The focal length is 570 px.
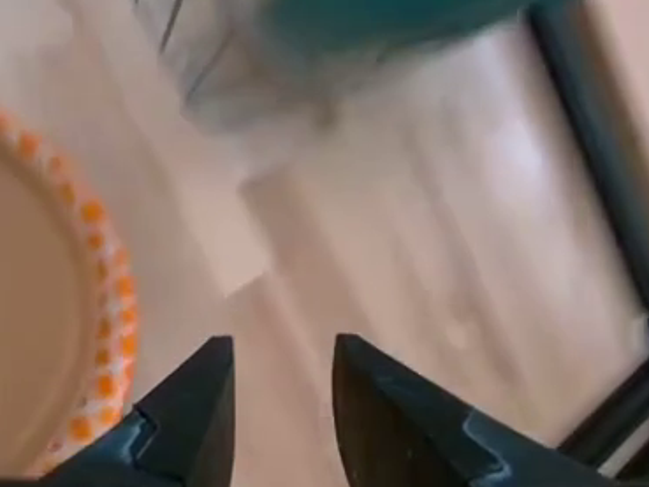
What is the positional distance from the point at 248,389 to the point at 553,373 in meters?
0.253

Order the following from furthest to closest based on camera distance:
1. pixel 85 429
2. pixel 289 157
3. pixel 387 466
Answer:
1. pixel 289 157
2. pixel 85 429
3. pixel 387 466

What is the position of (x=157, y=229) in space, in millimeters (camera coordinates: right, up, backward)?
(-91, 8, -300)

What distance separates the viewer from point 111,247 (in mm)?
260

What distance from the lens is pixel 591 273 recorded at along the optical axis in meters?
0.484

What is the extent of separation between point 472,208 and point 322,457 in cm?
20.1

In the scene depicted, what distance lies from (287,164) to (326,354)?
11.8 cm

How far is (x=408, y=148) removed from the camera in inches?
15.59

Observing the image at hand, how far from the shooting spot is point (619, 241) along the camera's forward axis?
1.638ft

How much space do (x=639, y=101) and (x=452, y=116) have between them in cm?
20.8

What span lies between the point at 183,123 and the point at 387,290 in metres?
0.168

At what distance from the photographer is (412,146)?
39.7cm

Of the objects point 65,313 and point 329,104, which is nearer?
point 65,313

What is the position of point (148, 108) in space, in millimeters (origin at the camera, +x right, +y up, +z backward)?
(-96, 74, -301)

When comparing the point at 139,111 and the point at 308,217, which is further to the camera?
the point at 308,217

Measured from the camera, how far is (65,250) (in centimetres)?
25.9

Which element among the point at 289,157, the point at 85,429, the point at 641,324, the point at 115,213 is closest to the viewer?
the point at 85,429

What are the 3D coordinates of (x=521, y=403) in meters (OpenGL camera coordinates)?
(0.142, -0.118, -0.438)

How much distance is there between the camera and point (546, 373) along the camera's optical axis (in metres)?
0.453

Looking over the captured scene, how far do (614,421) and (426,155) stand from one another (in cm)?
25.8

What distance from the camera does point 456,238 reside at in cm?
41.3

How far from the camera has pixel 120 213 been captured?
0.290 metres

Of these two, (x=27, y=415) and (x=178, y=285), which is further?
(x=178, y=285)
